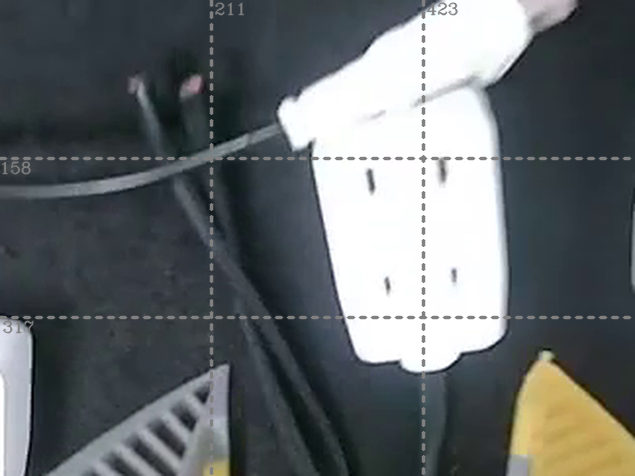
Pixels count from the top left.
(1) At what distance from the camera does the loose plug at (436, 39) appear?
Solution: 5.4 inches.
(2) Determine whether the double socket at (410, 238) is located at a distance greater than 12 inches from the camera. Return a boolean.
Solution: False
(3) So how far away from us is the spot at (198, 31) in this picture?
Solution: 6.0 inches.
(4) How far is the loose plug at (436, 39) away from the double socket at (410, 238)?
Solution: 1.3 inches.
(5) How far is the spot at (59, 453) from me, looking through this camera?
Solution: 7.8 inches.
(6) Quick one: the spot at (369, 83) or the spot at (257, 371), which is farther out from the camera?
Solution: The spot at (257, 371).
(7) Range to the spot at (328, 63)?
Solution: 6.1 inches.
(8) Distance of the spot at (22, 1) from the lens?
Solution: 5.9 inches.
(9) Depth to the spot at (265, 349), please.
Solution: 7.2 inches.
